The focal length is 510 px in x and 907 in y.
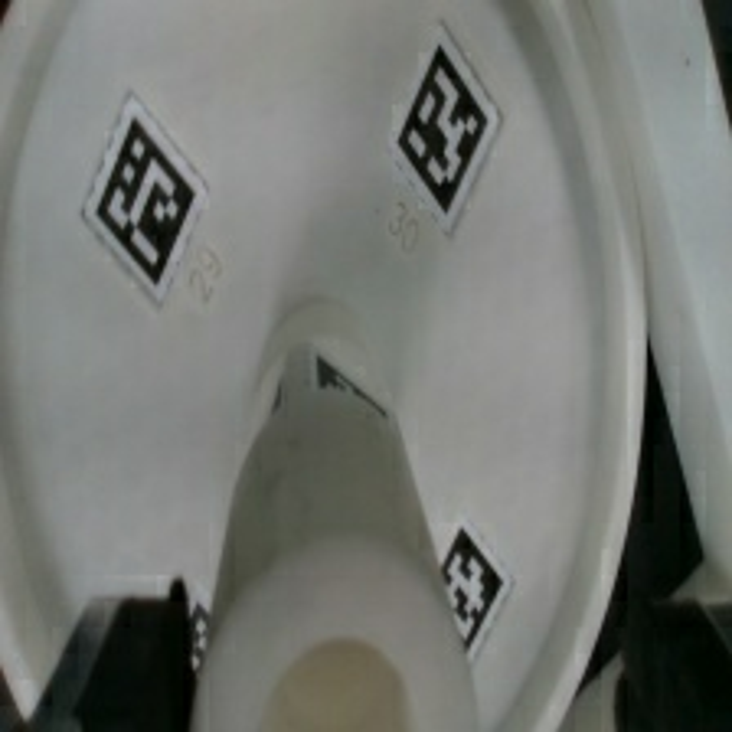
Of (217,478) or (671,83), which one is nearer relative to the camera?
(671,83)

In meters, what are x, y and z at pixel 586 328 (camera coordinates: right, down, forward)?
(0.071, -0.006, 0.171)

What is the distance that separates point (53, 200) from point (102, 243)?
0.014 m

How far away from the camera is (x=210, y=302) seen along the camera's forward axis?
0.157m

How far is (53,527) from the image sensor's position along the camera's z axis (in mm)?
161

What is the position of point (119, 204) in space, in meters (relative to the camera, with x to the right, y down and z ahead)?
(-0.073, -0.025, 0.150)

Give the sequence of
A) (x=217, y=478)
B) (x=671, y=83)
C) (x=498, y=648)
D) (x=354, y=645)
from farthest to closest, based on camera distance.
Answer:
(x=498, y=648), (x=217, y=478), (x=671, y=83), (x=354, y=645)

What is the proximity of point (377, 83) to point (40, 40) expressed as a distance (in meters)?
0.089

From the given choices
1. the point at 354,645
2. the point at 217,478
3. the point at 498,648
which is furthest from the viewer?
the point at 498,648

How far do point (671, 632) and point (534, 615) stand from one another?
117 millimetres

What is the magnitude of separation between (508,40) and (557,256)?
0.041 metres

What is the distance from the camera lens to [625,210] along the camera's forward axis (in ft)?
0.514

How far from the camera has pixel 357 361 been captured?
0.453ft

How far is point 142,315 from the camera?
155 mm

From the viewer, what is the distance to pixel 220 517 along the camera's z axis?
0.167m

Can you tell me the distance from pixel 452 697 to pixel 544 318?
109mm

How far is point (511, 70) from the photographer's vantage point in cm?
15.6

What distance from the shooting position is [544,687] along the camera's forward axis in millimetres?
182

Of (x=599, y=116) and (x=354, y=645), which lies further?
(x=599, y=116)

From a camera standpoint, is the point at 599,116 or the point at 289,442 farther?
the point at 599,116

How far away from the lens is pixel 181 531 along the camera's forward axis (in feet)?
0.546

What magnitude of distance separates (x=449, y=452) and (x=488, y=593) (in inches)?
1.34

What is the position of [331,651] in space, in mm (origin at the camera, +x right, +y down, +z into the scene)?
(-6, 24, 75)
